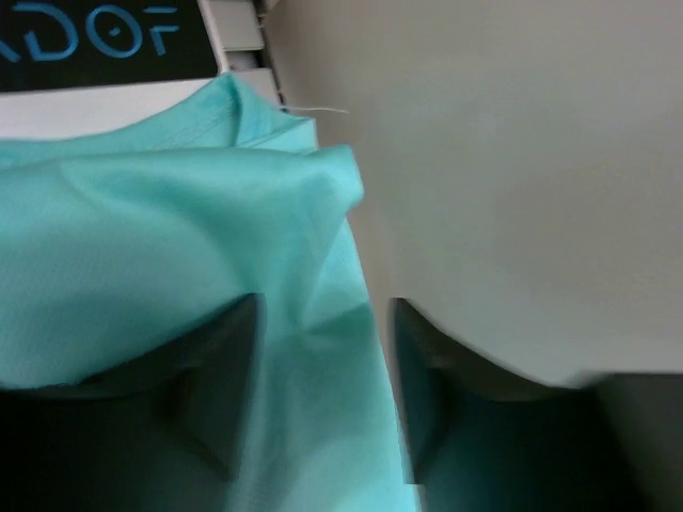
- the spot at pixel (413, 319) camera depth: 12.0 cm.
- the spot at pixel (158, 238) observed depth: 13.0 cm.
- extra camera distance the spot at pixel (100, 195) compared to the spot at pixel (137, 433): 6.1 cm.
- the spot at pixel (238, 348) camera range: 12.3 cm.
